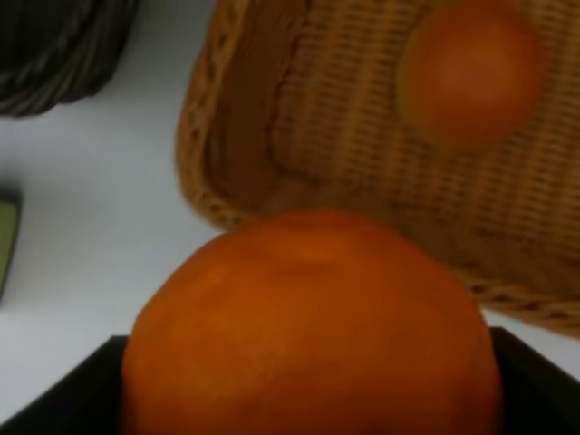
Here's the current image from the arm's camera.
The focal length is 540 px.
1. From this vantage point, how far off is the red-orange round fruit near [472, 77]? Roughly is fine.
237 mm
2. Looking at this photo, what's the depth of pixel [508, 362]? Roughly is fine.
116 mm
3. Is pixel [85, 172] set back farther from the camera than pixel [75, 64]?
yes
